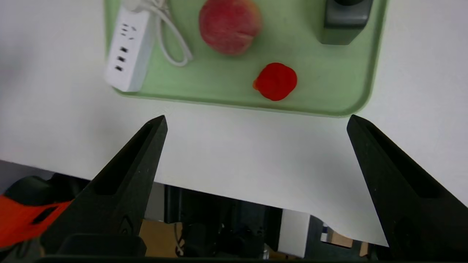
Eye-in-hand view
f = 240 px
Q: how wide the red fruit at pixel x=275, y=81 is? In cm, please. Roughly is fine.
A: Approximately 4cm
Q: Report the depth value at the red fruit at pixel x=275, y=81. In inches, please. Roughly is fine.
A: Approximately 11in
